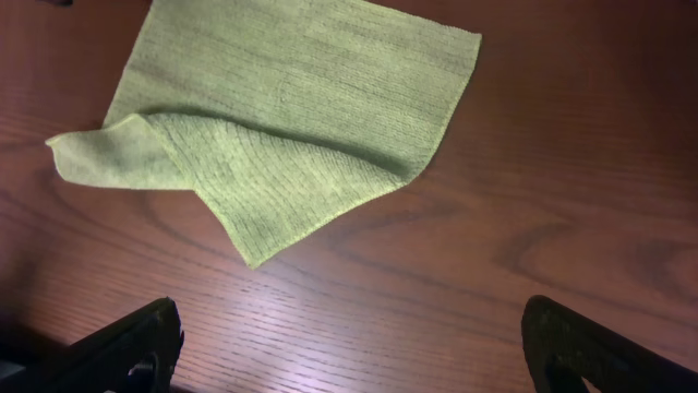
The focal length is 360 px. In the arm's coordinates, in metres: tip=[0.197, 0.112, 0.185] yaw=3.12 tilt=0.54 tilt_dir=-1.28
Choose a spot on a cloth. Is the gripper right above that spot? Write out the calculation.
Cloth: at (287, 97)
Where the gripper would land: (390, 257)
Error right in the picture ≈ -0.089 m
Error up in the picture ≈ 0.138 m
Picture right, in the arm's axes = (cos(yaw), sin(yaw)) = (cos(3.12), sin(3.12)) = (-1.000, 0.022)
Picture up, in the arm's axes = (-sin(yaw), cos(yaw)) = (-0.022, -1.000)
Move = error right × picture right + error up × picture up = -0.089 × (-1.000, 0.022) + 0.138 × (-0.022, -1.000) = (0.086, -0.140) m
Target = tip + move = (0.197, 0.112) + (0.086, -0.140) = (0.283, -0.028) m
Length of the move = √(0.086² + (-0.140)²) = 0.164 m
Lined up (within 0.02 m)? 0.164 ≥ 0.02, so no
